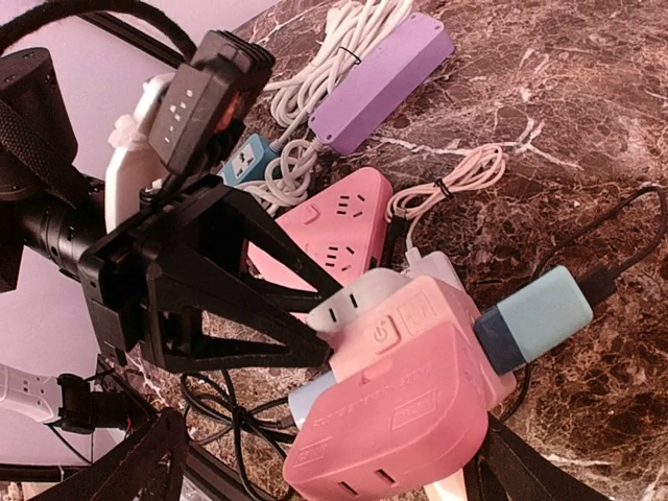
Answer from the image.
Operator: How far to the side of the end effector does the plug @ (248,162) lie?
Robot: 8.6 cm to the left
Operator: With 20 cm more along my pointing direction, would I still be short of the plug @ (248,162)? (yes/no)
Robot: yes
